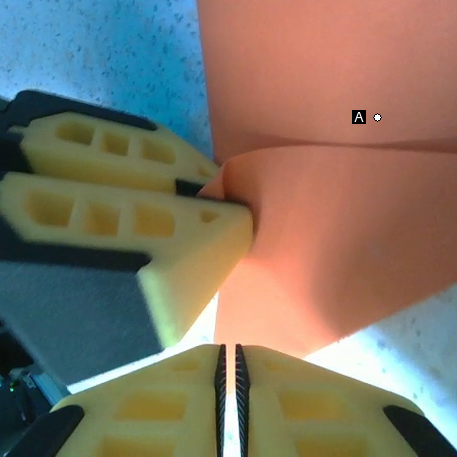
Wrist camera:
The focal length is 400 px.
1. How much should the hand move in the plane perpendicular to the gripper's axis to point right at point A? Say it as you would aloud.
Three centimetres to the right, five centimetres up.
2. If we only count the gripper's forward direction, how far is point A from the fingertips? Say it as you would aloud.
Two centimetres.
